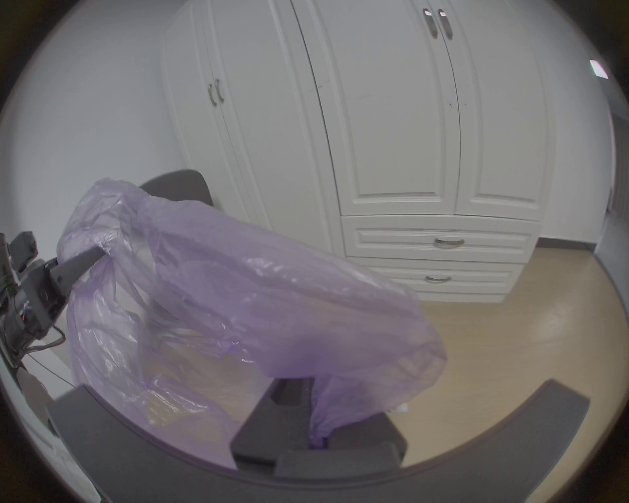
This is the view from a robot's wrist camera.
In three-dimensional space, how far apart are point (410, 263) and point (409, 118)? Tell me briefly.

Somewhere around 50.7 cm.

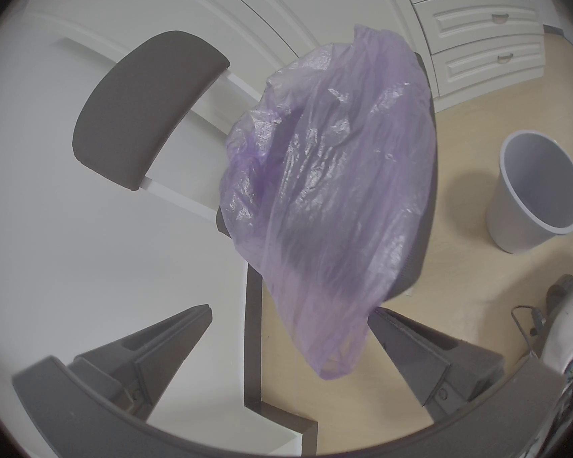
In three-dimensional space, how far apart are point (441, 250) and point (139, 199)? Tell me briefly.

Somewhere around 98.5 cm.

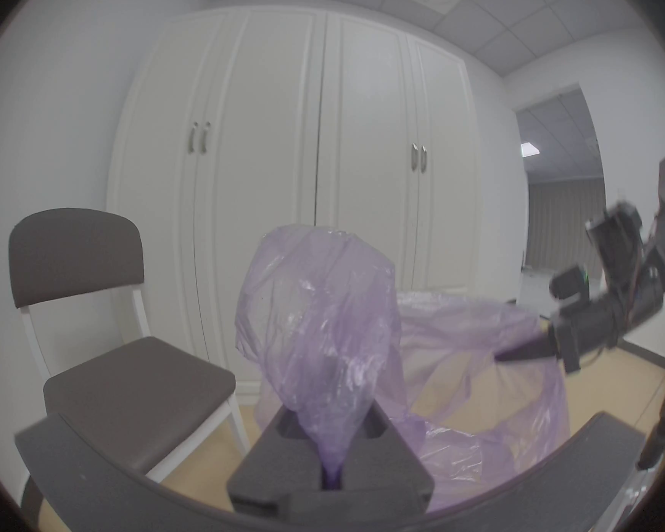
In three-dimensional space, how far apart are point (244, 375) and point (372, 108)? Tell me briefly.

Somewhere around 112.9 cm.

